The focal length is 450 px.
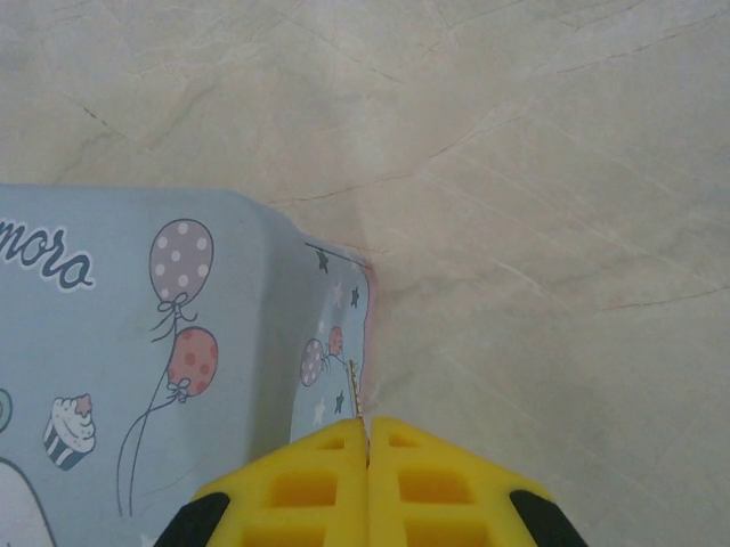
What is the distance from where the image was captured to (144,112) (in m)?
0.20

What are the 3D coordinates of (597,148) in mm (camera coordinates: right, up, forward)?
(72, 39, 135)

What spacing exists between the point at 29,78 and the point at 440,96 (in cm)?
20.8

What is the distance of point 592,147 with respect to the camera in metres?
0.14

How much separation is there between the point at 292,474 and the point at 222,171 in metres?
0.14

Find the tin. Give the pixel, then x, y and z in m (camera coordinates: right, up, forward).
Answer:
[138, 342], at (-0.044, -0.013, 0.089)

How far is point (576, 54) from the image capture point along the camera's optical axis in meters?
0.14

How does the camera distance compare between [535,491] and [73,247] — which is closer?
[535,491]

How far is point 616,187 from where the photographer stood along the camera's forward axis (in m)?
0.13

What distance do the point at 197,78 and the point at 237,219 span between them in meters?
0.13

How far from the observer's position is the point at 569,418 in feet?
0.43

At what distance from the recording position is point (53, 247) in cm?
9.9

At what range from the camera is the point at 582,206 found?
0.14 metres

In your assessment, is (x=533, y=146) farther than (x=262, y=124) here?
No

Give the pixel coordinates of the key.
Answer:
(356,388)

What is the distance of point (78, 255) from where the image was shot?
9.7cm

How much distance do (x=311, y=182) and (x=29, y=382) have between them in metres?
0.10

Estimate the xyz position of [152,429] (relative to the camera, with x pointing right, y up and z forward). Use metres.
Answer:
(-0.040, -0.030, 0.086)
